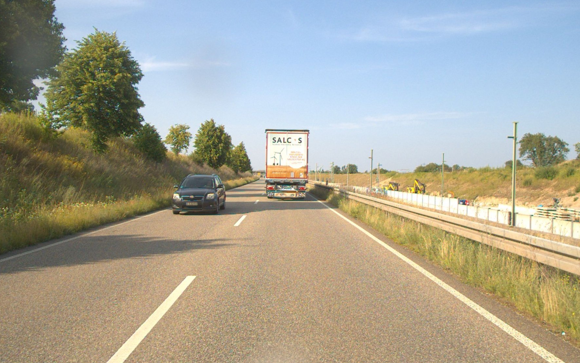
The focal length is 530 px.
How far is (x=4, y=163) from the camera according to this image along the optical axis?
2074 cm

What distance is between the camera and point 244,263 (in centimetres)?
912

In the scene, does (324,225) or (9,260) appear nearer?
(9,260)

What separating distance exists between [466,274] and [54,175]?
2000 centimetres

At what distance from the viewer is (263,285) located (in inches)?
296

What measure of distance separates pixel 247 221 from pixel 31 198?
7882 mm

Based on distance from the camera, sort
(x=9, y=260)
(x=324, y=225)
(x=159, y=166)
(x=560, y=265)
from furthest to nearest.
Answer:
(x=159, y=166), (x=324, y=225), (x=9, y=260), (x=560, y=265)

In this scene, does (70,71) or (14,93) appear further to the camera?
(70,71)

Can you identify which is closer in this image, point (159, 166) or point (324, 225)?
point (324, 225)

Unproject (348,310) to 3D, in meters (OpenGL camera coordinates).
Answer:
(0.68, -1.42, -6.10)

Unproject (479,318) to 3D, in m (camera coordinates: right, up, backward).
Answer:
(2.08, -1.43, -5.77)

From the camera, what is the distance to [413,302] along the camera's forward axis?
6.45 meters

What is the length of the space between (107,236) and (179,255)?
13.4 feet

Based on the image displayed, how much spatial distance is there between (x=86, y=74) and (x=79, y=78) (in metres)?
0.53

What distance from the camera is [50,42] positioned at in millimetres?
19759

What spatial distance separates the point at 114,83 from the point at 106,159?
190 inches

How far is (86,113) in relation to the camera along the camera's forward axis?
31797 millimetres

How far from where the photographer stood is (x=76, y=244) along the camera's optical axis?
12.0 m

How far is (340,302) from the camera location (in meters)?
6.48

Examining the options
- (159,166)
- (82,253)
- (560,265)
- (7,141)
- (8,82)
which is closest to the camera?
(560,265)

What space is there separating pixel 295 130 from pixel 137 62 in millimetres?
12100

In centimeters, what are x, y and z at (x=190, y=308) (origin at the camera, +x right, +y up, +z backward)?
(-114, -139, -608)

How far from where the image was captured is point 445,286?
292 inches
